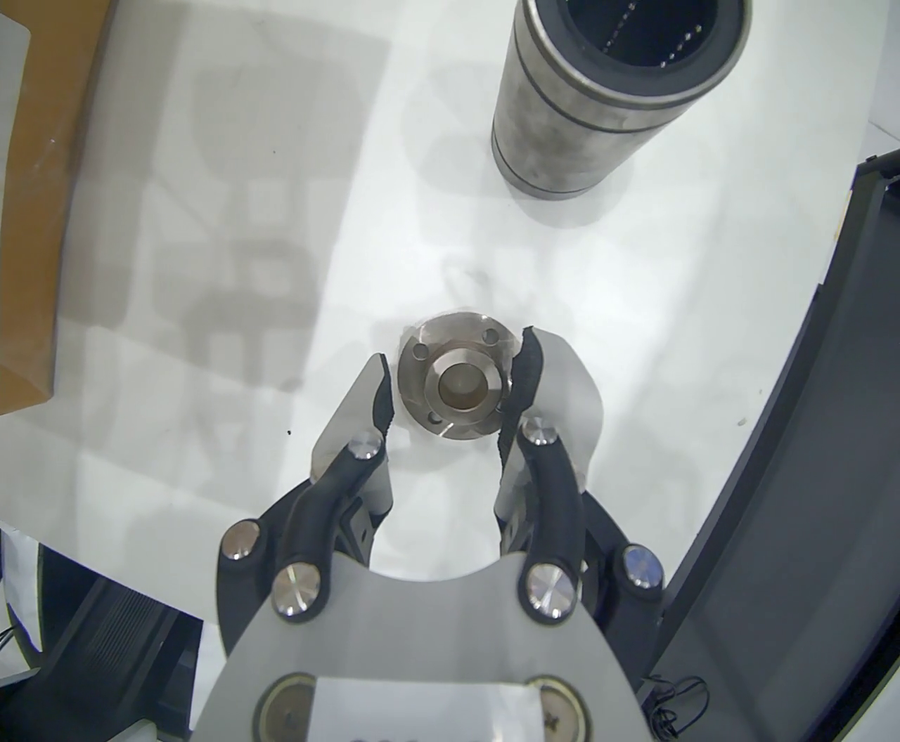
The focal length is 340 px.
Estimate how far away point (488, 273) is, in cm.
14.1
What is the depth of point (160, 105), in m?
0.138
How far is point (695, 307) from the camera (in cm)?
13.8
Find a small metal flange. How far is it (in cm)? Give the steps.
Pixel: (454, 364)
Edges: (441, 435), (467, 312)
Apparent size = √((467 - 441)² + (435 - 312)²) = 126 px
Real size ≈ 5.0 cm
Distance = focal length × real size / apparent size = 340 × 5.0 / 126 = 13.5 cm
